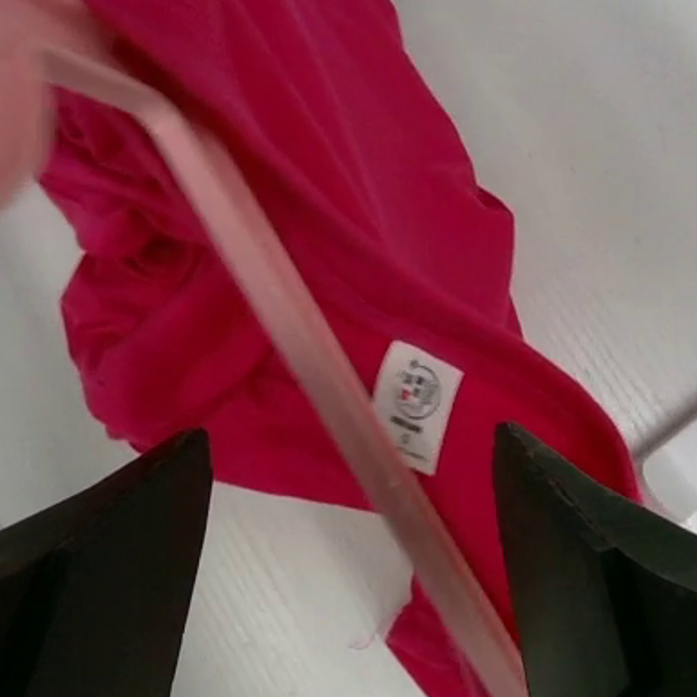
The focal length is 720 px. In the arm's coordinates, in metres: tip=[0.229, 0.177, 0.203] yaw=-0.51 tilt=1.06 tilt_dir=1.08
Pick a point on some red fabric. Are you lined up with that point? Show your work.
Red fabric: pixel (165, 357)
Spot straight below the gripper: (382, 465)
Offset right in the image ≈ -0.091 m
Offset up in the image ≈ 0.045 m
Image right, in the arm's axes = (cos(yaw), sin(yaw)) = (cos(-0.51), sin(-0.51)) = (0.873, -0.488)
Image up, in the arm's axes = (-sin(yaw), cos(yaw)) = (0.488, 0.873)
Move = offset right × image right + offset up × image up = -0.091 × (0.873, -0.488) + 0.045 × (0.488, 0.873) = (-0.057, 0.084) m
Target = tip + move = (0.229, 0.177) + (-0.057, 0.084) = (0.172, 0.261) m
Length of the move = √((-0.057)² + 0.084²) = 0.102 m
Lined up (within 0.02 m)? 0.102 ≥ 0.02, so no
